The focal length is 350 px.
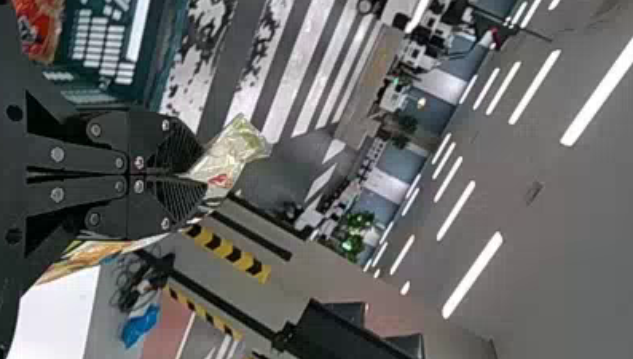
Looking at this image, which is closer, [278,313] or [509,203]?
[278,313]

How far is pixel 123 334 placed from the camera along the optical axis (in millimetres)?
2684

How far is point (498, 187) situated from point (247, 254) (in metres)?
3.760

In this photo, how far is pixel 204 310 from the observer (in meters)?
2.825

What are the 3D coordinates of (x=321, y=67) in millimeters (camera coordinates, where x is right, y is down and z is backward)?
(55, -1285, -3948)

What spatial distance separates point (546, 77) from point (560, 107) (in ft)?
4.570

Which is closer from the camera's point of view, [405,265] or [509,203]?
[509,203]

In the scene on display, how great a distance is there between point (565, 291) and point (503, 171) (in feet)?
9.316

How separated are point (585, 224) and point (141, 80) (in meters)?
3.149

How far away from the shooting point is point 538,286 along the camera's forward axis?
9.061ft

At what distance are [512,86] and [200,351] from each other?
24.568 ft

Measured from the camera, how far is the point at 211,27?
6.186 ft

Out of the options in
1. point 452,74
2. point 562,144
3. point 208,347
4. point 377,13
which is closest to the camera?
point 562,144

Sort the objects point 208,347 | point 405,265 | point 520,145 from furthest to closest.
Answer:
point 405,265 > point 208,347 > point 520,145

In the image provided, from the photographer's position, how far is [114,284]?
225.3cm

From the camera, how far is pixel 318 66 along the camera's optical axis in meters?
3.813

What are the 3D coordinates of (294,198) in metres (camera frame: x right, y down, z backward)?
(-0.405, 0.346, -6.321)

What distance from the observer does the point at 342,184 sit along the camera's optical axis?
1288.6cm

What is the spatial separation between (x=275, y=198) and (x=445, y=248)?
2.929 meters

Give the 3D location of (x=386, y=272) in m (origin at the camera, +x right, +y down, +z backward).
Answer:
(1.924, 2.536, -9.524)

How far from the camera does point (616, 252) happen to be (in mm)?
2166

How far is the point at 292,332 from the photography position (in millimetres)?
1807

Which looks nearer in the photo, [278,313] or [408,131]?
[278,313]
